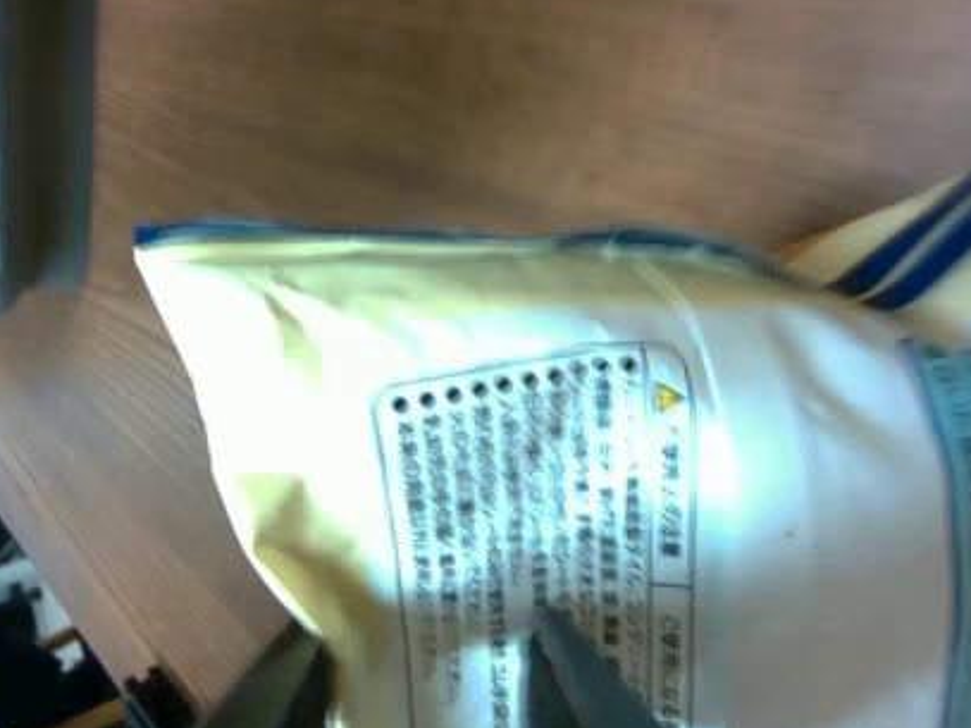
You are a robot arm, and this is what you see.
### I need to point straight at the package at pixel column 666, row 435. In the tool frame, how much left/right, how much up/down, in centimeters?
2.9 centimetres to the right, 2.5 centimetres up

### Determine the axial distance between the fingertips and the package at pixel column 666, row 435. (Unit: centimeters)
approx. 0.9 centimetres

